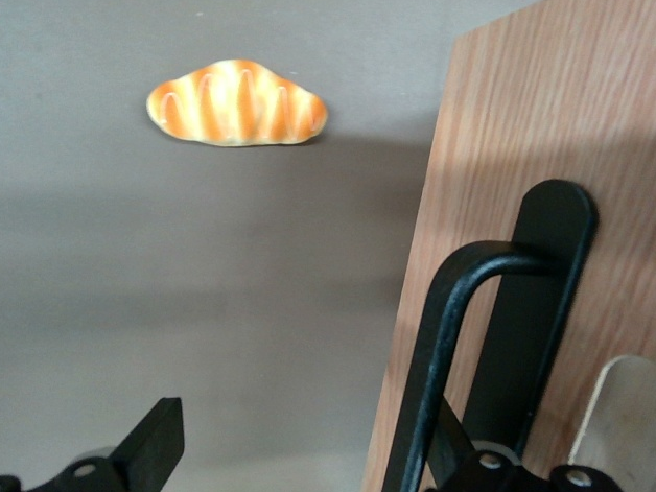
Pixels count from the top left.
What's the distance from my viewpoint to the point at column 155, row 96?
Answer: About 11.7 in.
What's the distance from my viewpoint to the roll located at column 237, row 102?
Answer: About 11.7 in.
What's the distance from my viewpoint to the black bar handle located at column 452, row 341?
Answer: About 4.7 in.
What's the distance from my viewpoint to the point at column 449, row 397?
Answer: About 6.8 in.
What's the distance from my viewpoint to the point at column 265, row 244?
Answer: About 14.5 in.
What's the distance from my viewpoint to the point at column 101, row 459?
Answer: About 4.2 in.
